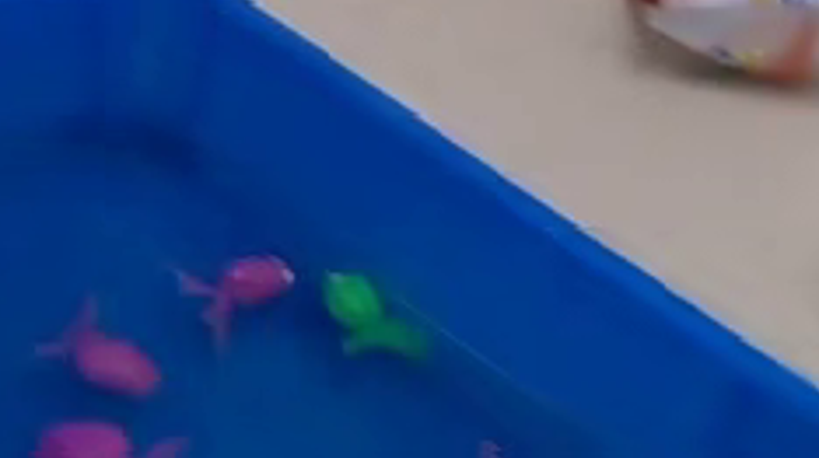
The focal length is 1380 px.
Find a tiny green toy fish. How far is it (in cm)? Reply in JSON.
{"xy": [355, 309], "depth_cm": 40.2}
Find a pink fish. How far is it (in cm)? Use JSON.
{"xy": [92, 452], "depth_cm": 33.7}
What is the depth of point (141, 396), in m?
0.363
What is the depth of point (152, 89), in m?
0.463
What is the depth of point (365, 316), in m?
0.402
